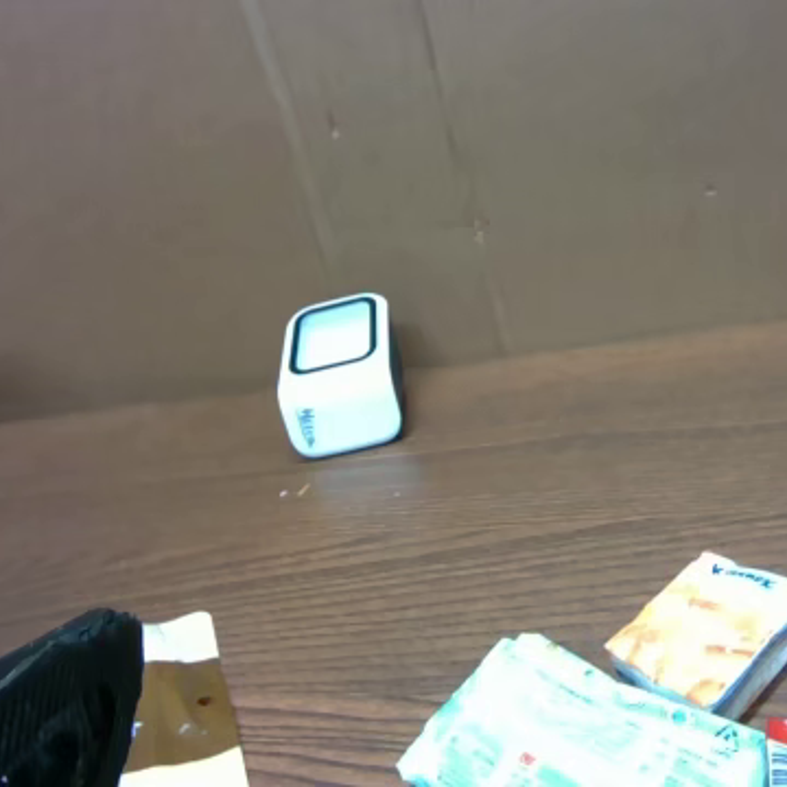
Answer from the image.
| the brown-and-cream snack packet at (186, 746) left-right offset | 14 centimeters to the left |
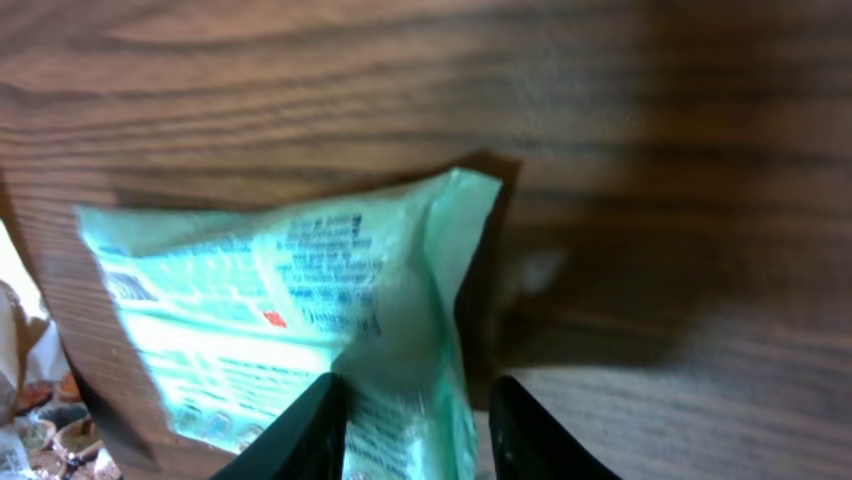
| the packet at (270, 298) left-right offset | 3 centimeters to the left |
